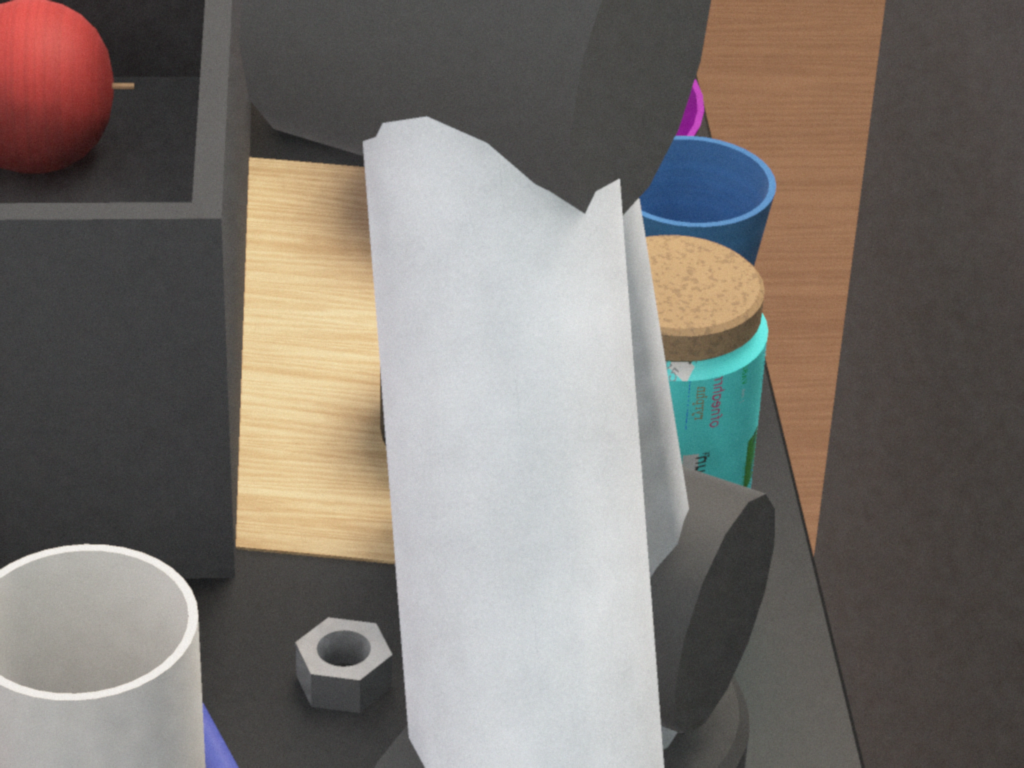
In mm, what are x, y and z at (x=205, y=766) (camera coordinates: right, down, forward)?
(-110, 138, 972)

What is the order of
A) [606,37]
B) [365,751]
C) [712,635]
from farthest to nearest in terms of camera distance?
[365,751]
[712,635]
[606,37]

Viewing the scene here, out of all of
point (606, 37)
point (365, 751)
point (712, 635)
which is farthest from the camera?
point (365, 751)

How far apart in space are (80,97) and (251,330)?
14.8 cm

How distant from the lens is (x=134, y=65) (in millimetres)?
1374

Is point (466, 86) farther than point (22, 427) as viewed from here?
No

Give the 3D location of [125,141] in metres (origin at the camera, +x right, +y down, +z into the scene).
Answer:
(-0.190, -0.119, 1.328)

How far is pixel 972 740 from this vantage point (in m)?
1.536

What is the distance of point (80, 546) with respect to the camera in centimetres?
92.7

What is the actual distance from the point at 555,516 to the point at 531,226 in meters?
0.072

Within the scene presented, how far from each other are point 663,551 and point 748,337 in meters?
0.135

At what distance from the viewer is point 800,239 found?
2876 mm

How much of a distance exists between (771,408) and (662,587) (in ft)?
1.000

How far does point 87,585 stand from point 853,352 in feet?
3.290

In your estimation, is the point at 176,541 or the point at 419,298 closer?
the point at 419,298

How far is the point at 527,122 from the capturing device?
0.652m

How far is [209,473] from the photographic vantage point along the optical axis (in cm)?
104.0

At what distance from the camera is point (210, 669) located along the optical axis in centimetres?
102.9

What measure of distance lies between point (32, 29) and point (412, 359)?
0.630 metres

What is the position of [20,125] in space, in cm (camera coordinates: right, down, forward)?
(-22.8, -12.0, 125.2)

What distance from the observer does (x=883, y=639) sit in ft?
5.817

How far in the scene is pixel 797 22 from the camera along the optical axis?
10.693 ft
